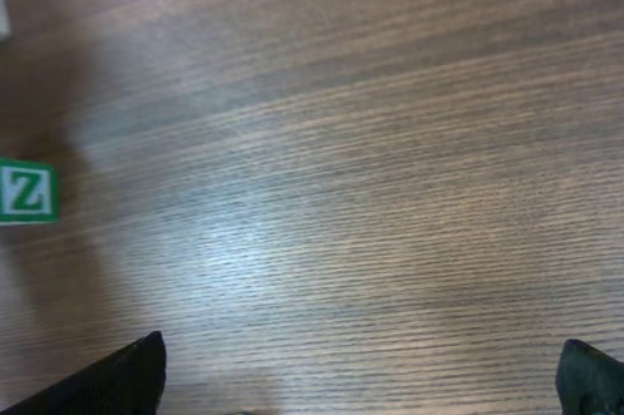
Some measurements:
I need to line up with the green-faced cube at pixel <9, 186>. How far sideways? 16.5 cm left.
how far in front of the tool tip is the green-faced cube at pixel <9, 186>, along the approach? Approx. 10.2 cm.
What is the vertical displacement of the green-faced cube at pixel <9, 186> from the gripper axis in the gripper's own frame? 0.3 cm up.
